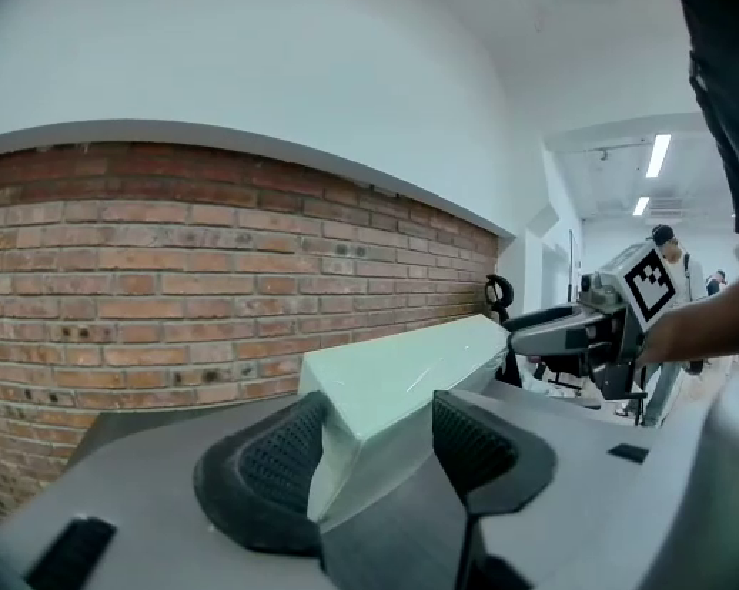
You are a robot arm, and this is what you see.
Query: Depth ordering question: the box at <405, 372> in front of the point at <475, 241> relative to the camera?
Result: Yes.
